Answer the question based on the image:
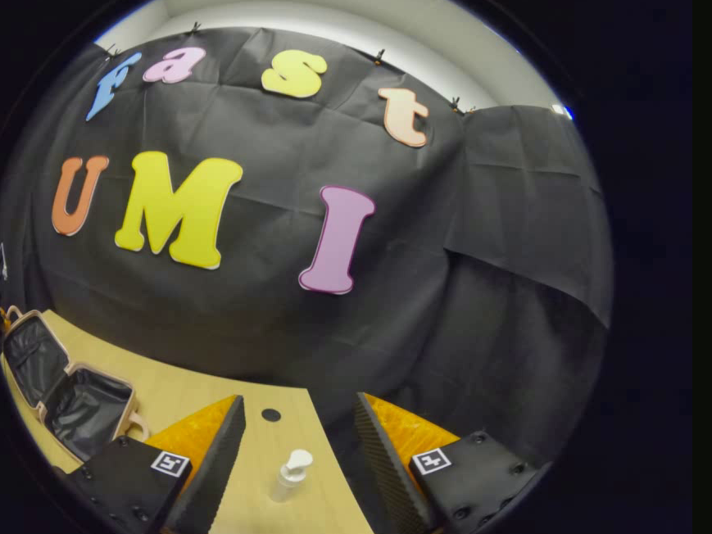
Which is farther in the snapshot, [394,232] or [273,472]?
[394,232]

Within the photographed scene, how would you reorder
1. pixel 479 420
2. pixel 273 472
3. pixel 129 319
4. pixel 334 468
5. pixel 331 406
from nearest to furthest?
pixel 273 472
pixel 334 468
pixel 129 319
pixel 479 420
pixel 331 406

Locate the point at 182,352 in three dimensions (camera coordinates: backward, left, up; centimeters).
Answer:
(-58.5, 49.2, -28.2)

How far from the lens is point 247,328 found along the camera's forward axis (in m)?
0.645

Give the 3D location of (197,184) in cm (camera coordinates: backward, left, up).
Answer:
(-54.3, 39.4, 25.2)

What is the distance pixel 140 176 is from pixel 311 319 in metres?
0.696

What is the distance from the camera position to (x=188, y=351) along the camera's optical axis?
591mm

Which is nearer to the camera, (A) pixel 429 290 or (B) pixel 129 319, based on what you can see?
(B) pixel 129 319

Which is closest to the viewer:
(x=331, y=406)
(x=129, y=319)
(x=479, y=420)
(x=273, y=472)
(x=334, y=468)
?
(x=273, y=472)

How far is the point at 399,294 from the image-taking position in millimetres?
859

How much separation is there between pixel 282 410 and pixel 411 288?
23.82 inches

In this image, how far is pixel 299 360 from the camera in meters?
0.735

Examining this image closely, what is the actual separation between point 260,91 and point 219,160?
30.7 cm

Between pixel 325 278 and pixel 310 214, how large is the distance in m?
0.201

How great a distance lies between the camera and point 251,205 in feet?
1.983

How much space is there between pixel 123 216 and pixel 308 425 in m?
0.854

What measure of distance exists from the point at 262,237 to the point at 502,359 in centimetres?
81.8

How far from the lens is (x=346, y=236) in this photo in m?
0.715

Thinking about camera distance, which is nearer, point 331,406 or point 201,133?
point 201,133

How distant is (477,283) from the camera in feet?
2.708

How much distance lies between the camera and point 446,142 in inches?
33.89

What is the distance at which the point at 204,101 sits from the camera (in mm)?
523

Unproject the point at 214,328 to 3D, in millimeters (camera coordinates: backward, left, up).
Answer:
(-608, 380, -191)
